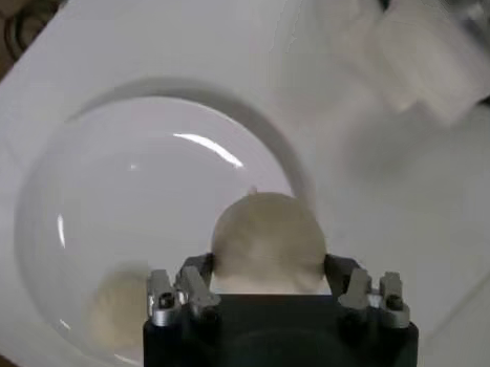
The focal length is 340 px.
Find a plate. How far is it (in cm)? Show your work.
Position in the image: (145, 168)
Edge pixels: (41, 313), (220, 112)
Size in pixels = sqrt((220 - 41)**2 + (313 - 112)**2) = 269 px
Physical size ~ 31.6 cm
Depth = focal length * physical size / size in pixels = 340 * 31.6 / 269 = 39.9 cm
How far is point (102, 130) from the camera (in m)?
0.364
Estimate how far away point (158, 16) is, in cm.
36.7
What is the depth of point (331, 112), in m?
0.399
